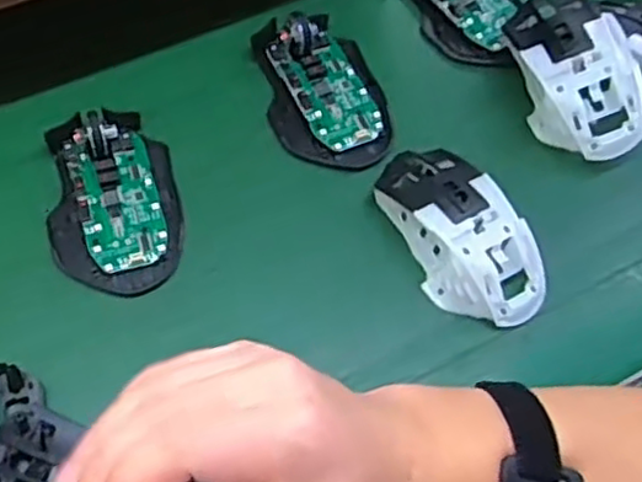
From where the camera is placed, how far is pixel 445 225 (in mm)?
426

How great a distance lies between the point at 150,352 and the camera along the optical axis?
0.405 m

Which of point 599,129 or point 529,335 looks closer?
point 529,335

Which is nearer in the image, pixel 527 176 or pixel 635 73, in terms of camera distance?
pixel 635 73

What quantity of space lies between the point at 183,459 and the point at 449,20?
0.382 m

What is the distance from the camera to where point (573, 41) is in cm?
47.9

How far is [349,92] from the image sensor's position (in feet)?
1.622

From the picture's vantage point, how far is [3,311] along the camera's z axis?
407mm

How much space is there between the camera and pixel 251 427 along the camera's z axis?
260mm

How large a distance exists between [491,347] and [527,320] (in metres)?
0.025

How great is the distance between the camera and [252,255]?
444 mm

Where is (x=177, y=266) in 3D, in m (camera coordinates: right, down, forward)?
(-0.081, 0.014, 0.431)

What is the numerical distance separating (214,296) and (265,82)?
153mm

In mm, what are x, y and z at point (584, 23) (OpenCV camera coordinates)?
(156, -129, 482)

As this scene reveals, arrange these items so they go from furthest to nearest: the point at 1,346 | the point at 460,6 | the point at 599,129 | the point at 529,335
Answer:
1. the point at 460,6
2. the point at 599,129
3. the point at 529,335
4. the point at 1,346

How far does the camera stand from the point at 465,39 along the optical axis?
533 mm

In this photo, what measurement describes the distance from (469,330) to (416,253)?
0.052 meters

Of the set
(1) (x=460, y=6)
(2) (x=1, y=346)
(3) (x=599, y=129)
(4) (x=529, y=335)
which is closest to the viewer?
(2) (x=1, y=346)

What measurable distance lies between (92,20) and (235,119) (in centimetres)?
35.4

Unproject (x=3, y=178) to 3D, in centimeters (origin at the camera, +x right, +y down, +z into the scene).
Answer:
(-18.7, -3.7, 44.3)

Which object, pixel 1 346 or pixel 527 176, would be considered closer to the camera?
pixel 1 346

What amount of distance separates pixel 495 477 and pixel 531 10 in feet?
1.034

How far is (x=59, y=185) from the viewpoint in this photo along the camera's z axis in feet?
1.455
